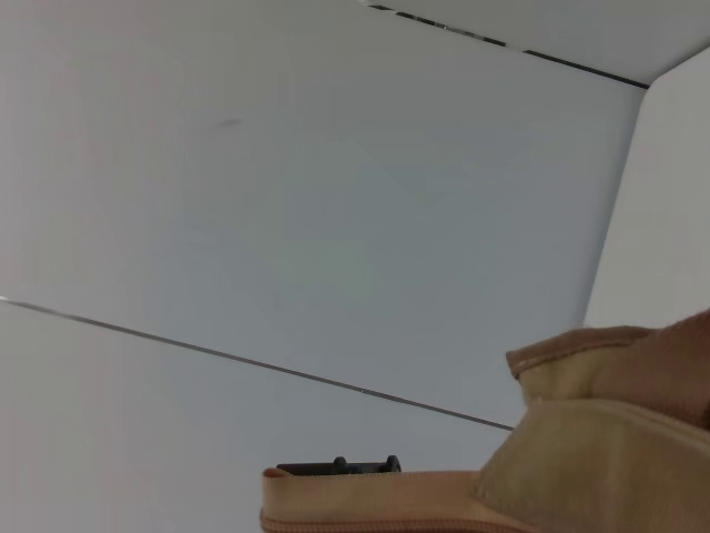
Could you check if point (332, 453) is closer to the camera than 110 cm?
Yes
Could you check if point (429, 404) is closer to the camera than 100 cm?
Yes
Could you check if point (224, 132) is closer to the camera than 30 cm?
No
